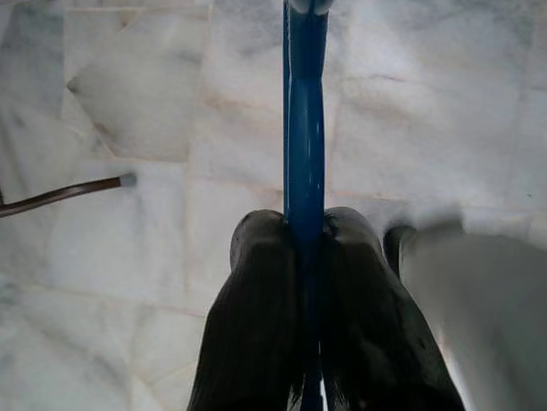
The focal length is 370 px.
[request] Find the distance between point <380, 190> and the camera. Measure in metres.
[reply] Approx. 0.605 metres
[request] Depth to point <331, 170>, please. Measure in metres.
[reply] Approx. 0.620 metres
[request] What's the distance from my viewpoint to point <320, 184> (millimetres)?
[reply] Approx. 88 millimetres
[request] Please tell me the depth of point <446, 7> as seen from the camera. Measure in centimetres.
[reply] Approx. 57.1 centimetres
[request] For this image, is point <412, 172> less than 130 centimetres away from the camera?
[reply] Yes
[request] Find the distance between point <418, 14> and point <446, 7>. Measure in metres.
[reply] Approx. 0.043 metres
